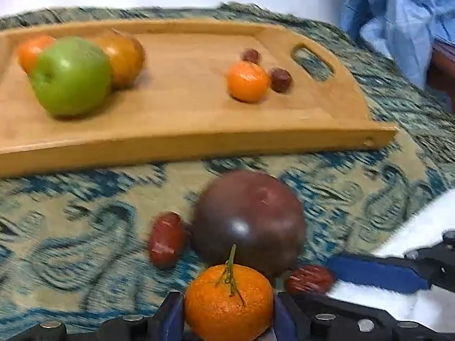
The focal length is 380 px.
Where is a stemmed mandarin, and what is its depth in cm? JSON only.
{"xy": [228, 303], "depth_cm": 13.6}
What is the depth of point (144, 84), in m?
0.32
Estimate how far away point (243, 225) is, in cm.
18.5
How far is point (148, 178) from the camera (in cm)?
24.6
